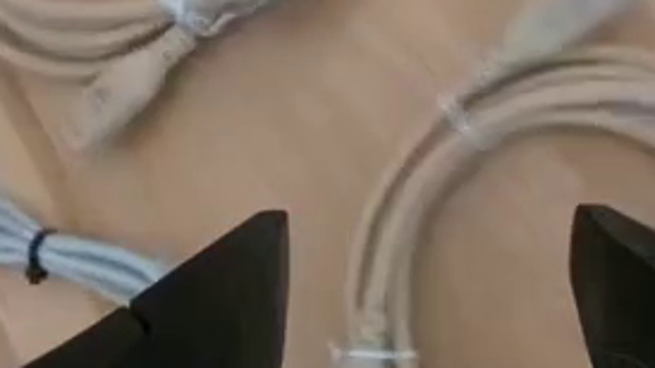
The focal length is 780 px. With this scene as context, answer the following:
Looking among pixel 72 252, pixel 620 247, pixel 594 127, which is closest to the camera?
pixel 620 247

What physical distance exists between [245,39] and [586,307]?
0.578 feet

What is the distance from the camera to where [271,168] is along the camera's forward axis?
0.246m

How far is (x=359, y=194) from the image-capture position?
0.235m

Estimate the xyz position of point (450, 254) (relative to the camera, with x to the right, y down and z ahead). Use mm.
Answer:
(36, 20, 225)

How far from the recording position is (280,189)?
0.799 feet

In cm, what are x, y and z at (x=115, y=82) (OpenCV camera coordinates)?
(-6.8, -3.3, 25.0)

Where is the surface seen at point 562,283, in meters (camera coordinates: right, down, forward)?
(0.065, 0.027, 0.214)

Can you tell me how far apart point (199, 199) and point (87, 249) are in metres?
0.038

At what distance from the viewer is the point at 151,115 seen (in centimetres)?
26.1

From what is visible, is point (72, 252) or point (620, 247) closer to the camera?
point (620, 247)

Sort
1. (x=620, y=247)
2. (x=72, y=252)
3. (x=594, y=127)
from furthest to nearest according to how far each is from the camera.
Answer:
(x=72, y=252)
(x=594, y=127)
(x=620, y=247)

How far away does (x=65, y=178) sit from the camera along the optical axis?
27.0 cm

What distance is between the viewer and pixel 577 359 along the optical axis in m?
0.211

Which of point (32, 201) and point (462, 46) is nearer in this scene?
point (462, 46)

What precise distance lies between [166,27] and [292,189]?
0.071 metres

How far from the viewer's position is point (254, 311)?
0.277 ft

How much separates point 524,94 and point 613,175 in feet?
0.109

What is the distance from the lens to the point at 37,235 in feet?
0.842

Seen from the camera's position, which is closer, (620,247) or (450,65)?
(620,247)

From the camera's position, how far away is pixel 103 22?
25.7 centimetres

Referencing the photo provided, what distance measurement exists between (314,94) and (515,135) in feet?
0.209

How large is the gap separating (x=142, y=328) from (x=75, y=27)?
216mm
